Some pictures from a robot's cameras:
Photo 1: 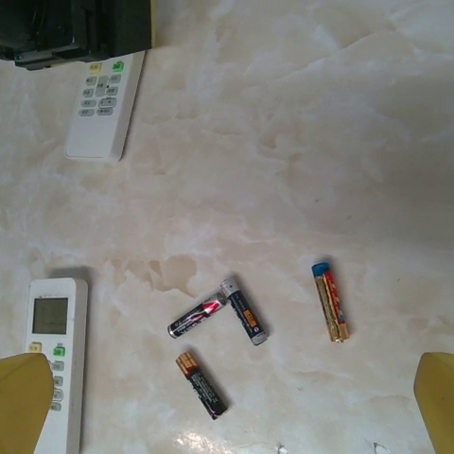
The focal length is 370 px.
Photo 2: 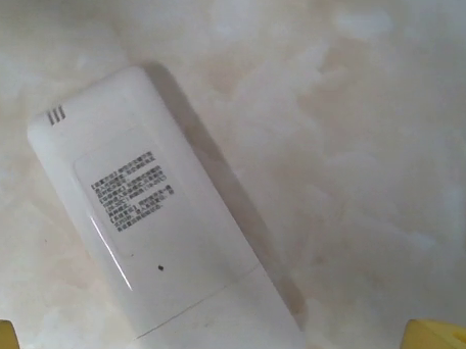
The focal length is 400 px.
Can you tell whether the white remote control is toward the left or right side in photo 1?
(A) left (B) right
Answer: A
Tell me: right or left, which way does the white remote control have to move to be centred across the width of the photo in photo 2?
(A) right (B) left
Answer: A
